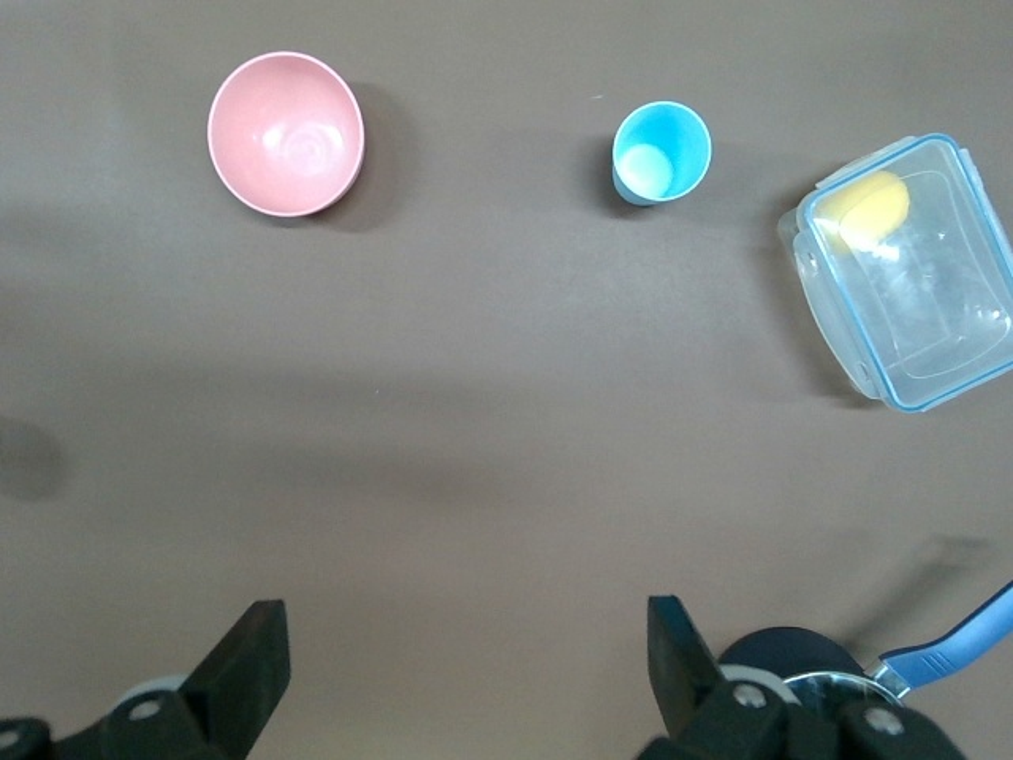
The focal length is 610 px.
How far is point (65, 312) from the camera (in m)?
0.596
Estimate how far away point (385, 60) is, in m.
0.556
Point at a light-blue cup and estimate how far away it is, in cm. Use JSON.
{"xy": [662, 141], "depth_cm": 53.7}
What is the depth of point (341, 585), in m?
0.615
